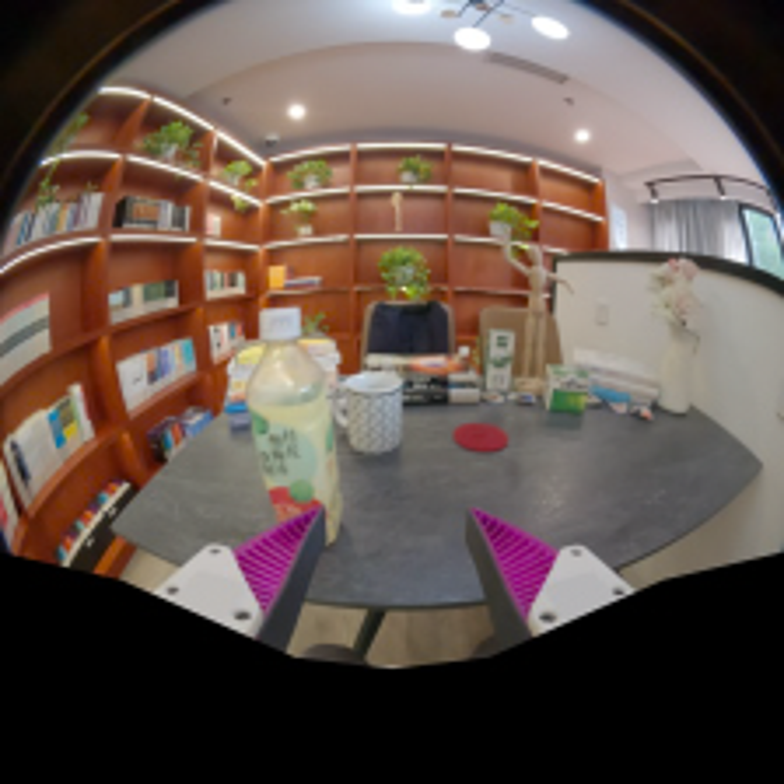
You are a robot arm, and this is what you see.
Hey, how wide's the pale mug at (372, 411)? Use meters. Something like 0.076 m.
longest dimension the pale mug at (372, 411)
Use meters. Maybe 0.116 m.
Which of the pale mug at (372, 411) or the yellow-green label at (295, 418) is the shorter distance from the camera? Going with the yellow-green label.
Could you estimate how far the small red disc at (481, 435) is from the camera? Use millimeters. Somewhere near 460 mm.
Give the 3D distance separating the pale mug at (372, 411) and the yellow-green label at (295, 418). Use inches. Around 7.8 in, point to point.
